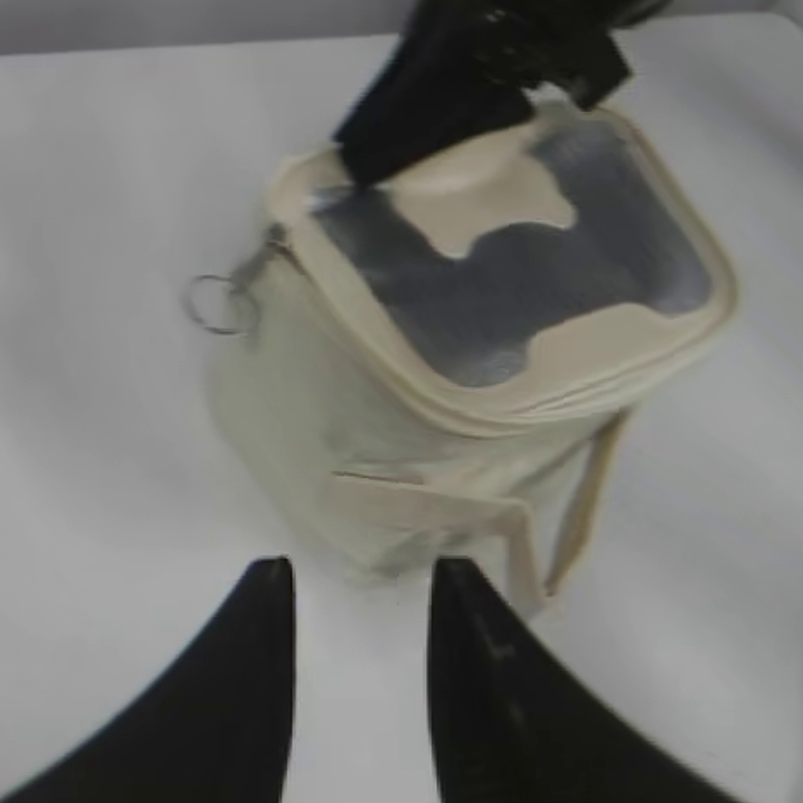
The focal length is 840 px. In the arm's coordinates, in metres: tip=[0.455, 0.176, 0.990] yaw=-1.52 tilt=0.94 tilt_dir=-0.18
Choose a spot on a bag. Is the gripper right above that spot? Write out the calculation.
Bag: pixel (540, 258)
Where the gripper would land: (169, 793)
Offset right in the image ≈ 0.082 m
Offset up in the image ≈ 0.143 m
Image right, in the arm's axes = (cos(yaw), sin(yaw)) = (cos(-1.52), sin(-1.52)) = (0.051, -0.999)
Image up, in the arm's axes = (-sin(yaw), cos(yaw)) = (0.999, 0.051)
Move = offset right × image right + offset up × image up = 0.082 × (0.051, -0.999) + 0.143 × (0.999, 0.051) = (0.147, -0.075) m
Target = tip + move = (0.455, 0.176) + (0.147, -0.075) = (0.602, 0.101) m
Length of the move = √(0.147² + (-0.075)²) = 0.165 m
Lined up (within 0.02 m)? 0.165 ≥ 0.02, so no
